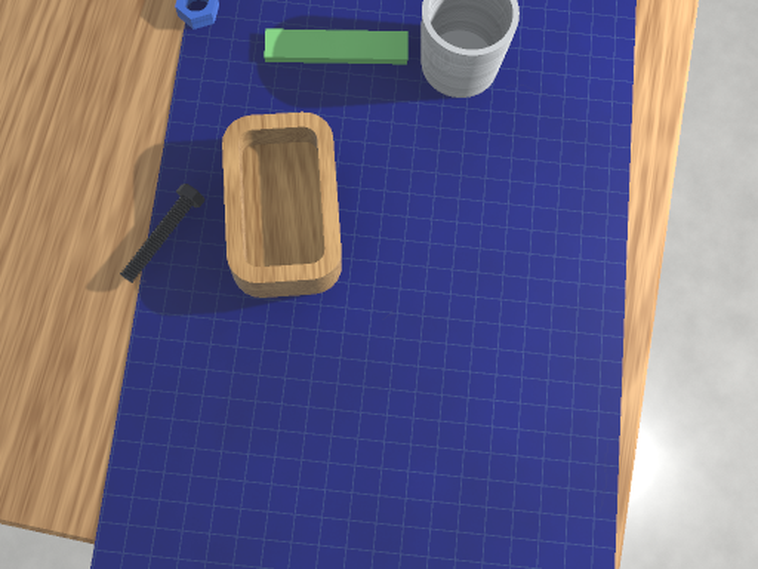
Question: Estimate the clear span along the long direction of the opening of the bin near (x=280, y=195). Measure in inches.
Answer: 2.7 inches

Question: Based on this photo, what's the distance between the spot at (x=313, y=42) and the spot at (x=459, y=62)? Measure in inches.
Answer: 3.3 inches

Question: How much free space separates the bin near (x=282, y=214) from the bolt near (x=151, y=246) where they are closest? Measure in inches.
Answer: 0.4 inches

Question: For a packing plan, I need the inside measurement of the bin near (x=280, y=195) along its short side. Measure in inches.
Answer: 1.5 inches

